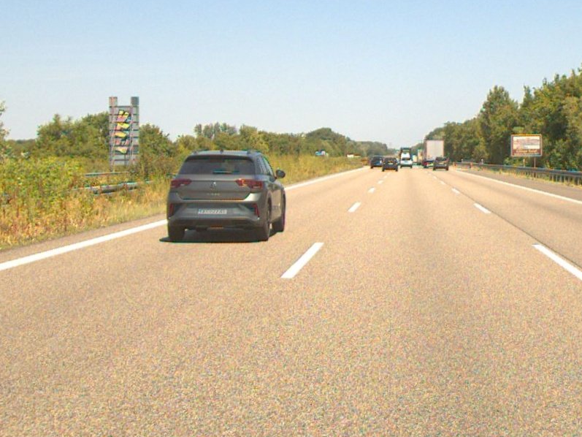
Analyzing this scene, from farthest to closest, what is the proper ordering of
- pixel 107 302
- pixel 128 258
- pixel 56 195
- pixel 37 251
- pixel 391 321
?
pixel 56 195, pixel 37 251, pixel 128 258, pixel 107 302, pixel 391 321

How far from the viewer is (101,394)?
775cm

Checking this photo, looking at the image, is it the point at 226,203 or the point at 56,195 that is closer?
the point at 226,203

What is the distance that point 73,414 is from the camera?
7212 mm

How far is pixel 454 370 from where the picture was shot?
27.4 feet

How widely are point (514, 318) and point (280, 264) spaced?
19.6ft

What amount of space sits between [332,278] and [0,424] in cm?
800

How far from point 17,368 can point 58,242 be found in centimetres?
1235

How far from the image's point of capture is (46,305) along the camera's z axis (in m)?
12.4

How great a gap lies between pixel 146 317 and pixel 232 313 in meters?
0.85

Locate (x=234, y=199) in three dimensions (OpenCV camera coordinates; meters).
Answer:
(-0.86, -0.29, 18.65)

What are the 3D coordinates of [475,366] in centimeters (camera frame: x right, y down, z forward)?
(134, 103, 855)

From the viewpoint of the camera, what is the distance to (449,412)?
6.99 m

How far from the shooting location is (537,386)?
7.79 m

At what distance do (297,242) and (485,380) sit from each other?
12.5 meters

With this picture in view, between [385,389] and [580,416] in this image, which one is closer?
[580,416]

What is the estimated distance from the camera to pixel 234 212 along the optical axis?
1869 cm

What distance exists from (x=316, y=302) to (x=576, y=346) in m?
3.63

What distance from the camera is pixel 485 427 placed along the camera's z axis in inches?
263

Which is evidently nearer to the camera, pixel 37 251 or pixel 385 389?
pixel 385 389

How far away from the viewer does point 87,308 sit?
1199cm

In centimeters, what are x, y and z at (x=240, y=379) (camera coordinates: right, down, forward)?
(-33, 103, 810)

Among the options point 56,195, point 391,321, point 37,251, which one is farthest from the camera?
point 56,195
